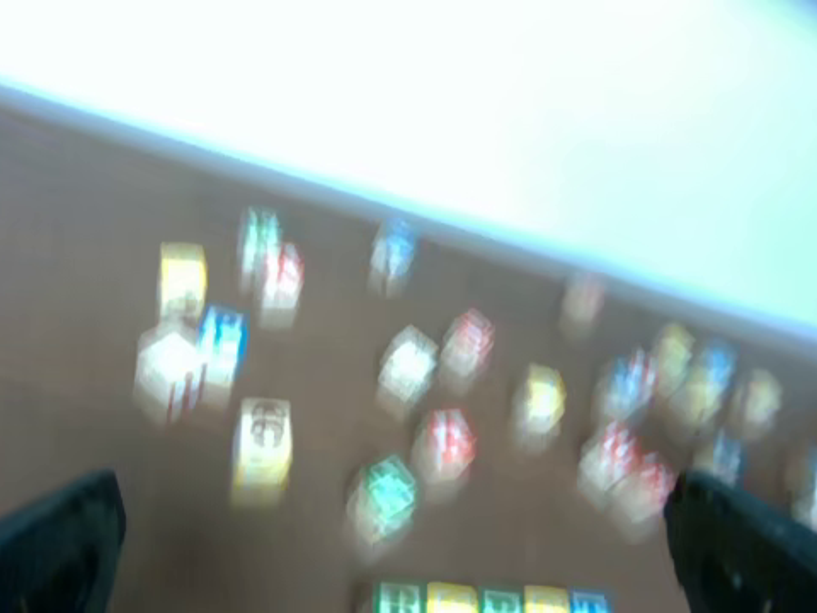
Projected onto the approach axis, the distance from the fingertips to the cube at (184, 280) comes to 11.4in.
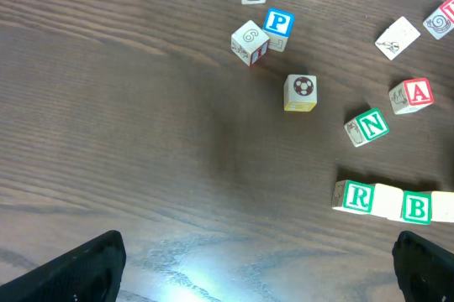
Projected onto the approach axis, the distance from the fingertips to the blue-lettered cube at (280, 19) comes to 10.2in.
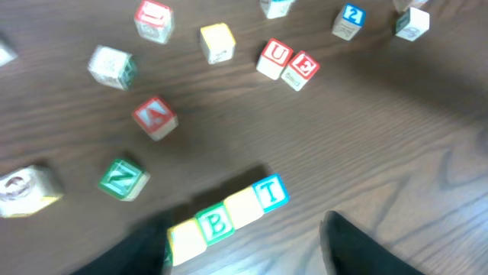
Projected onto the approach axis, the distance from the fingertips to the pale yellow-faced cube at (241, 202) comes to 4.5in.
